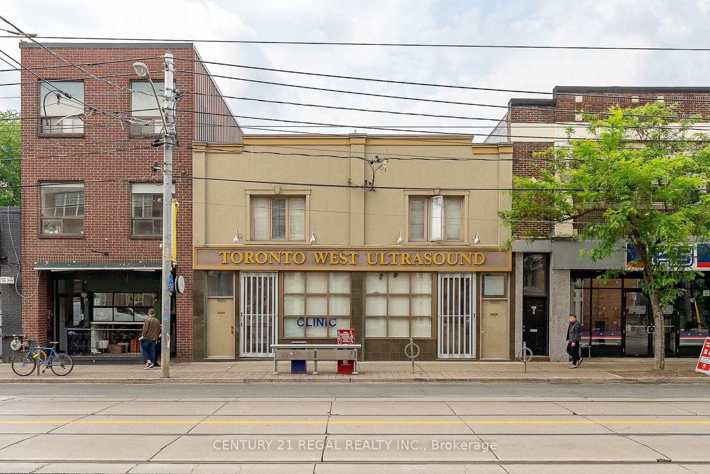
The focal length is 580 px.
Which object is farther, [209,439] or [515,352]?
[515,352]

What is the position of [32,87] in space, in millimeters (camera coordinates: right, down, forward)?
(-10729, -4983, 19188)

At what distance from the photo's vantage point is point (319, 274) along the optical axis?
19672 millimetres

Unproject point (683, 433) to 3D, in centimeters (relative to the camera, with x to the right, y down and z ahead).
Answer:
(546, 327, 959)

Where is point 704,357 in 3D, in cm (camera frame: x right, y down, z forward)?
(1022, 352, 1688)

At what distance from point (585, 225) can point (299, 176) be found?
9209 millimetres

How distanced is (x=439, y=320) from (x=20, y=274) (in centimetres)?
1416

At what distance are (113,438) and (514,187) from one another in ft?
44.7

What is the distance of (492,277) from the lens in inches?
771

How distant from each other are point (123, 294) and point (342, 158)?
8.99m

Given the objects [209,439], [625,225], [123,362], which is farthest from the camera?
[123,362]

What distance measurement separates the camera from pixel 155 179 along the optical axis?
1923cm

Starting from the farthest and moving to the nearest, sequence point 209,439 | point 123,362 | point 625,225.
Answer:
point 123,362, point 625,225, point 209,439

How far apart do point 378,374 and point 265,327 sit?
16.3 feet

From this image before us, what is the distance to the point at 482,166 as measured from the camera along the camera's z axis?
771 inches

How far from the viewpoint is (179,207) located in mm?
19328

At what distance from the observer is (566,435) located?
30.6 feet

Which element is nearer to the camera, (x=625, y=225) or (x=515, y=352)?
(x=625, y=225)

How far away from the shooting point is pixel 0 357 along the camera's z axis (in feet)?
63.8

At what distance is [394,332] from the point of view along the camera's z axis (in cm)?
1955

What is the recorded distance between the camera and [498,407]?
1178cm

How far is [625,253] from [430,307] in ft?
22.0

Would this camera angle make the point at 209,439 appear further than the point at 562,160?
No
